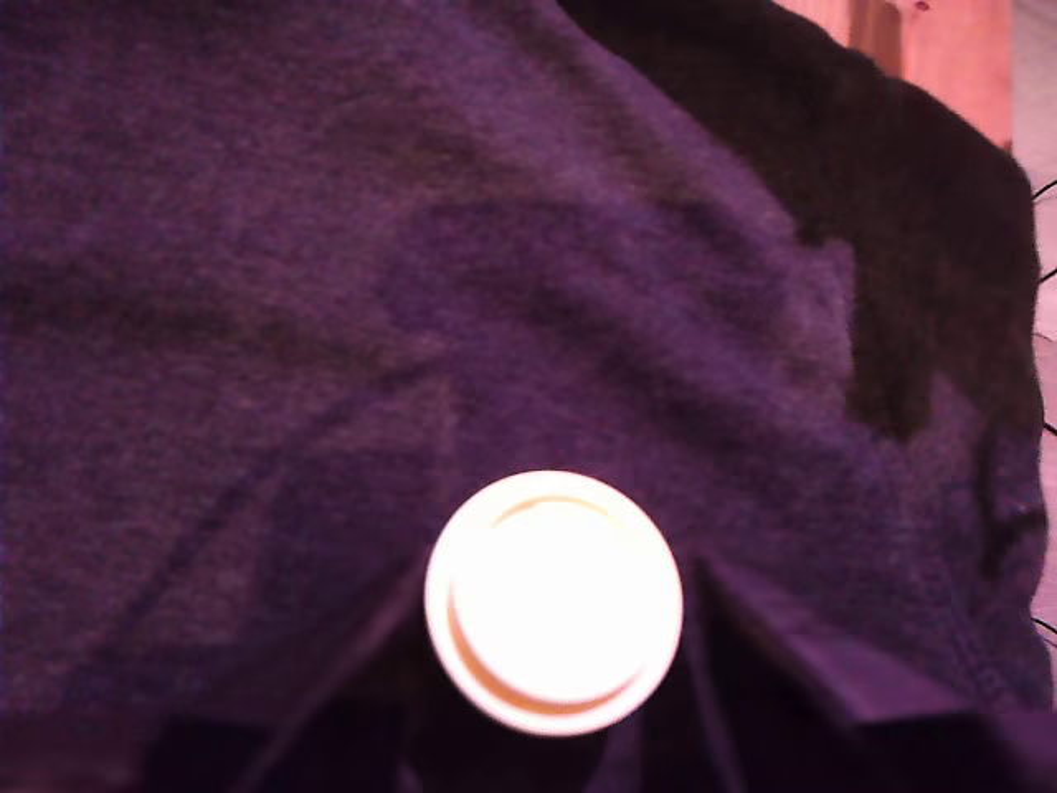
the capsule grasp width:
3.6 cm
the capsule or the counter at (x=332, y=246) in front:
The capsule
straight-line distance the counter to the capsule at (x=554, y=602):
10.0 cm
